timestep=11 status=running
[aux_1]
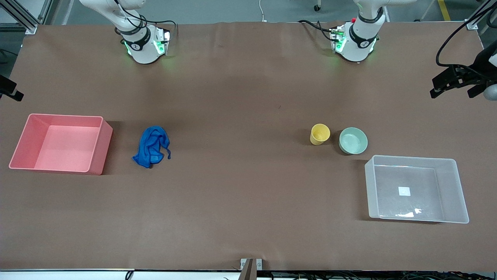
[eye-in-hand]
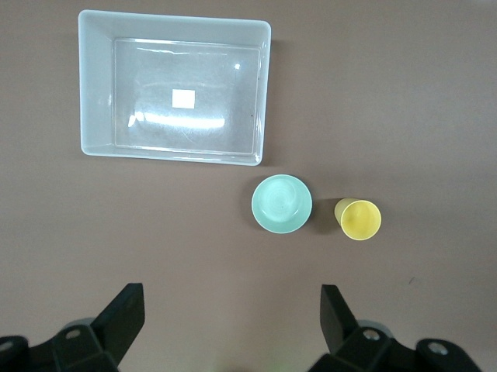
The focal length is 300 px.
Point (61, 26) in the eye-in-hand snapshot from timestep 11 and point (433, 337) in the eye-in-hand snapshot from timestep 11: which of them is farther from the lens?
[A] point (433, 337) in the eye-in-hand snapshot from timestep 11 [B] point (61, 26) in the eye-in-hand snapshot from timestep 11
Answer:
A
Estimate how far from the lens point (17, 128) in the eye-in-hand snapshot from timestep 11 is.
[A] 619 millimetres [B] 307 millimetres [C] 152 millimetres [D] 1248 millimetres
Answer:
A
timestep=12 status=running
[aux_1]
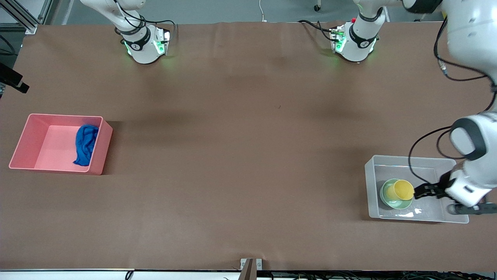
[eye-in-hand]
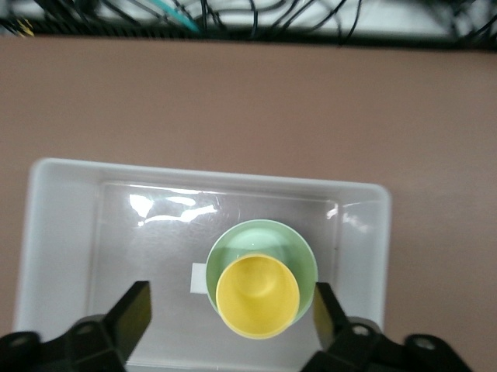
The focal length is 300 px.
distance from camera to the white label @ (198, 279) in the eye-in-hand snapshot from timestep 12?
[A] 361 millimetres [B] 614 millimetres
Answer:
A
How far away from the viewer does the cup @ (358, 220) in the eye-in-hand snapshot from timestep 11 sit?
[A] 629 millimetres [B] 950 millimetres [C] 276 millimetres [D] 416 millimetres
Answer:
A
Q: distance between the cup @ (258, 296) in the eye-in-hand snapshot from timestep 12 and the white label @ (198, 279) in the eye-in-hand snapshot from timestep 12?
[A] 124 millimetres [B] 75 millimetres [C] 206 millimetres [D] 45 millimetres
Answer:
B
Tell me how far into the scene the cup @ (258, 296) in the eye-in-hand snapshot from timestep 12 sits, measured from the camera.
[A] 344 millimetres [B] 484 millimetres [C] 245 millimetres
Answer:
A
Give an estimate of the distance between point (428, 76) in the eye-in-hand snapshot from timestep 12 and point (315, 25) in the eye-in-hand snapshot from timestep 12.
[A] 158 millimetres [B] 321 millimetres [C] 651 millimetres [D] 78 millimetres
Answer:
A
